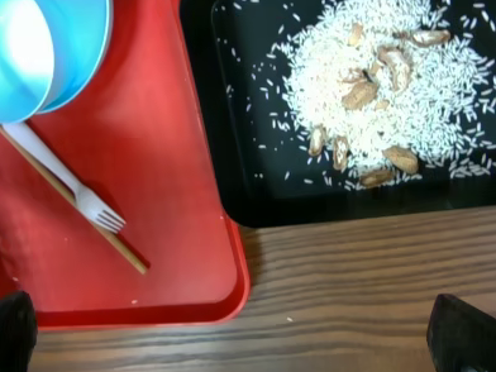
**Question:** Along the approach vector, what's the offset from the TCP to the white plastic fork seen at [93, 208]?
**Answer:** roughly 0.260m

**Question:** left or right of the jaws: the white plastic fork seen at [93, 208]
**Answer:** left

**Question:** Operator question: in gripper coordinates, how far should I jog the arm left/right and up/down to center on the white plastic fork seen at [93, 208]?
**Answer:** left 0.132m, down 0.128m

